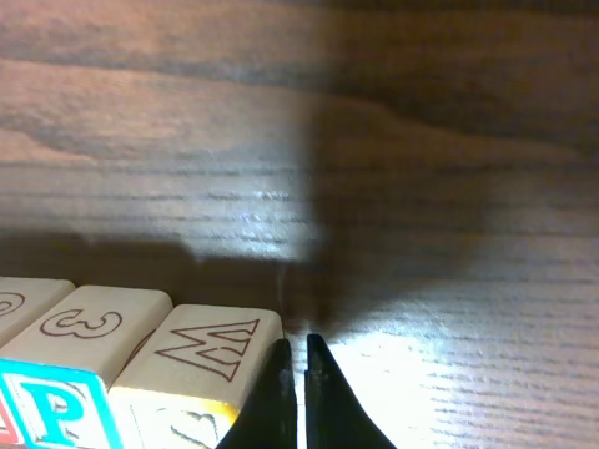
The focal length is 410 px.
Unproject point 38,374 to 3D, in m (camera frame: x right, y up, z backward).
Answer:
(-0.057, -0.033, -0.085)

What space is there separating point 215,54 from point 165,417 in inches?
2.92

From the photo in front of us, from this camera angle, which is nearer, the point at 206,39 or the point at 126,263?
the point at 206,39

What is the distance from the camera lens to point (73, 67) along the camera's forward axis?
0.287ft

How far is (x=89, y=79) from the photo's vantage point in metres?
0.09

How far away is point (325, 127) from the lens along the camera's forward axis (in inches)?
3.20

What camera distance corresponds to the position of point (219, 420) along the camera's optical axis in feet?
0.26

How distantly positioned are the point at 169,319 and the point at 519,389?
0.09 meters

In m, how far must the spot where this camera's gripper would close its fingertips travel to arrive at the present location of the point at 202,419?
0.02

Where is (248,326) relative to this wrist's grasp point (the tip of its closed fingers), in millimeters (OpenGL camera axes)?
(-8, 10, -1)

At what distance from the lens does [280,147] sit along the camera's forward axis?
0.09 m

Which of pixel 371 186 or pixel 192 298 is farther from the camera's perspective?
pixel 192 298

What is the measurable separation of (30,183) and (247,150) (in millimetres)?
62

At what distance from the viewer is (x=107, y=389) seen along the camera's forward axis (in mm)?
82

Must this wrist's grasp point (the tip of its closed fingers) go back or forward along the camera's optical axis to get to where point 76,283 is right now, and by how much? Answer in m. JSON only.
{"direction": "forward", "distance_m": 0.018}

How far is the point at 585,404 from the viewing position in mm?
94

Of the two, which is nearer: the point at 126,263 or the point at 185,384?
the point at 185,384

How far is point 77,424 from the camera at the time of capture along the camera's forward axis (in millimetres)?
89

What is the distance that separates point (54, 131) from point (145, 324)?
0.05m

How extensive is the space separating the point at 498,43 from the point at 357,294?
5.7 centimetres

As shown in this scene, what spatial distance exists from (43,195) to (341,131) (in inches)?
3.13

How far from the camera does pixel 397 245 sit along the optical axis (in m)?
0.09

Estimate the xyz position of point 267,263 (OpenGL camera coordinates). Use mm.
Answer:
(-8, -9, -97)

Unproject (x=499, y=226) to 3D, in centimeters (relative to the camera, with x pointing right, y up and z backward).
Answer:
(4.0, 0.0, -8.2)

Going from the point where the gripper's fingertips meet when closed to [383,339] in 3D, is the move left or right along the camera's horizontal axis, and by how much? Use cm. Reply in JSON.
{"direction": "right", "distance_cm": 2.4}
